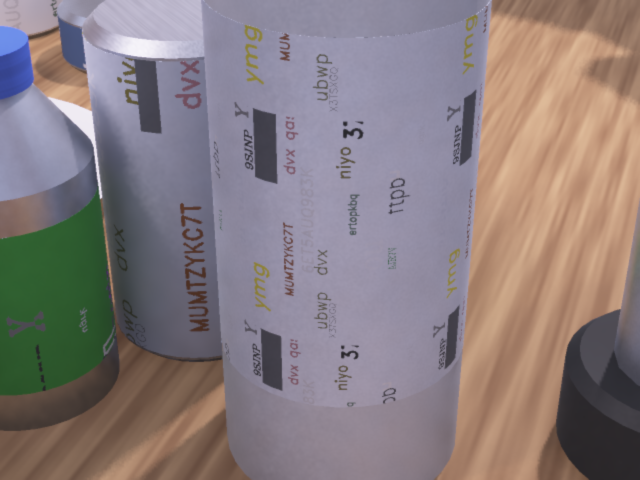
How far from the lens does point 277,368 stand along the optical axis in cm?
30.5

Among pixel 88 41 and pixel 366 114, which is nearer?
pixel 366 114

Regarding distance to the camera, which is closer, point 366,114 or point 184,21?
point 366,114

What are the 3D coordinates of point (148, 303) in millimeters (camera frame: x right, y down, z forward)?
(-60, 22, 376)

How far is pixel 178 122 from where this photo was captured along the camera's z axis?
1.105 ft

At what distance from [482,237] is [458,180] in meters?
0.18

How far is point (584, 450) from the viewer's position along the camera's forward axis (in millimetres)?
330

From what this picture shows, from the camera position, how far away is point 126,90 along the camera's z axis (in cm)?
33.5

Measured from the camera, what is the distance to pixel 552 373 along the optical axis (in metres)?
0.38

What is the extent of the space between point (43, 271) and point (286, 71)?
0.12 meters

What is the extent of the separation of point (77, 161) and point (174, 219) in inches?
1.56

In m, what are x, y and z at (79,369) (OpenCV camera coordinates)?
(-0.080, 0.043, 0.357)

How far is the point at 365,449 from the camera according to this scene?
0.32 metres

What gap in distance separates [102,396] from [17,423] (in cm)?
3.0

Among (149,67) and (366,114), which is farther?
(149,67)

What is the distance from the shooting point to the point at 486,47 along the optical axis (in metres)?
0.28

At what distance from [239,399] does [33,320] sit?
0.07 meters

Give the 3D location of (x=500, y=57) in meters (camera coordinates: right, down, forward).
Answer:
(0.109, -0.110, 0.649)

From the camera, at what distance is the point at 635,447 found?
0.31 m

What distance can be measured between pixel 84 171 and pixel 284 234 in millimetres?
85

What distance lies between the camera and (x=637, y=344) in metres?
0.32
